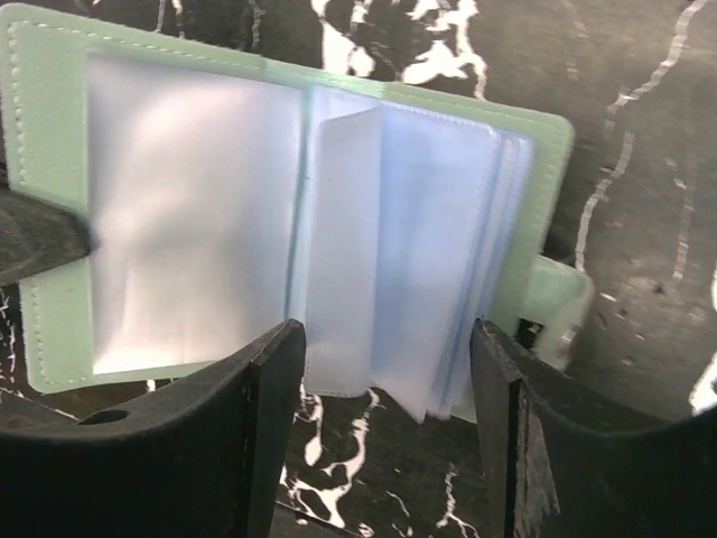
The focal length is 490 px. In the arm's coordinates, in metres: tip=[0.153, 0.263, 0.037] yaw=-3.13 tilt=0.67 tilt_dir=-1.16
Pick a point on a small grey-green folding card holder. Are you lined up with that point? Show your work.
Small grey-green folding card holder: at (288, 191)
Spot straight below the gripper: (390, 324)
Offset right in the picture ~ -0.031 m
Offset up in the picture ~ 0.042 m
Picture right, in the arm's axes = (cos(yaw), sin(yaw)) = (cos(-3.13), sin(-3.13)) = (-1.000, -0.012)
Picture up, in the arm's axes = (-sin(yaw), cos(yaw)) = (0.012, -1.000)
Move = offset right * picture right + offset up * picture up = -0.031 * (-1.000, -0.012) + 0.042 * (0.012, -1.000) = (0.032, -0.042) m
New position = tip + move = (0.153, 0.263) + (0.032, -0.042) = (0.185, 0.221) m
Distance to move = sqrt(0.032**2 + (-0.042)**2) = 0.053 m
Lined up (within 0.02 m)? 0.053 >= 0.02, so no
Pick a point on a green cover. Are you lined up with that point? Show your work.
Green cover: at (47, 39)
Spot straight below the gripper: (390, 324)
Offset right in the picture ~ -0.064 m
Offset up in the picture ~ 0.079 m
Picture right, in the arm's axes = (cos(yaw), sin(yaw)) = (cos(-3.13), sin(-3.13)) = (-1.000, -0.012)
Picture up, in the arm's axes = (-sin(yaw), cos(yaw)) = (0.012, -1.000)
Move = offset right * picture right + offset up * picture up = -0.064 * (-1.000, -0.012) + 0.079 * (0.012, -1.000) = (0.065, -0.078) m
New position = tip + move = (0.153, 0.263) + (0.065, -0.078) = (0.218, 0.185) m
Distance to move = sqrt(0.065**2 + (-0.078)**2) = 0.102 m
Lined up (within 0.02 m)? 0.102 >= 0.02, so no
